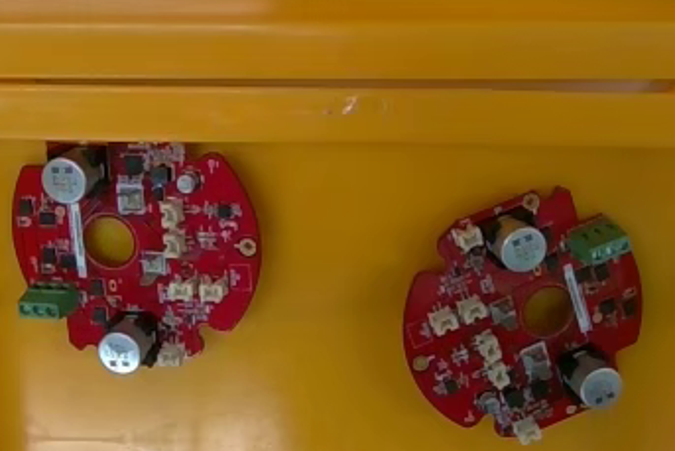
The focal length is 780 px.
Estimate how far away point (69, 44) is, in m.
0.198
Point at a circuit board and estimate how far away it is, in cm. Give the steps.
Location: (471, 339)
Endpoints: (446, 417), (589, 217)
Apparent span = √((589 - 446)² + (417 - 217)²) = 246 px
True span ≈ 8.9 cm
Distance = focal length × true span / apparent span = 780 × 8.9 / 246 = 28.2 cm
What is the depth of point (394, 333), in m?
0.289
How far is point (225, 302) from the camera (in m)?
0.271
